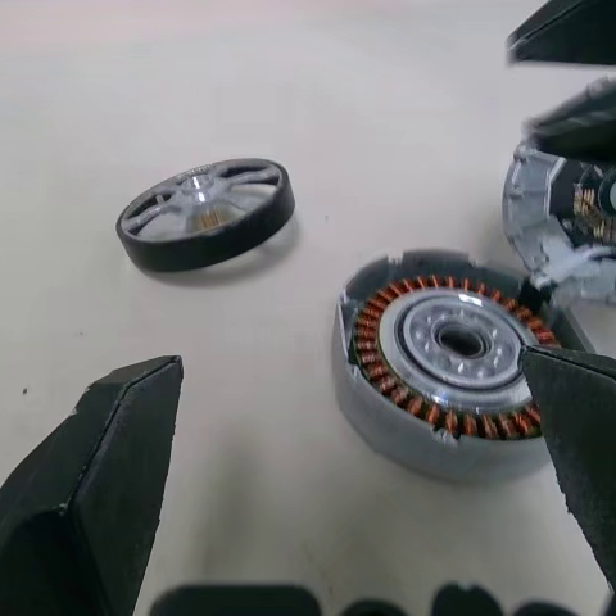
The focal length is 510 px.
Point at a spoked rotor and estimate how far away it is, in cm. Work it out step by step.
Pixel: (208, 212)
Edge pixels: (122, 244), (290, 188)
Size in the image = sqrt((290 - 122)**2 + (244 - 188)**2) = 177 px
Real size ~ 6.8 cm
Depth = focal length * real size / size in the image = 510 * 6.8 / 177 = 19.6 cm
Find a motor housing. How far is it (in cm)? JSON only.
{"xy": [448, 359], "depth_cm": 14.1}
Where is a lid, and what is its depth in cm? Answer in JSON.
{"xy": [608, 226], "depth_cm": 15.2}
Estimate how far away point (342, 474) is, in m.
0.152
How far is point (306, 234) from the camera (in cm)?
23.0
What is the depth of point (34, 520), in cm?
5.7
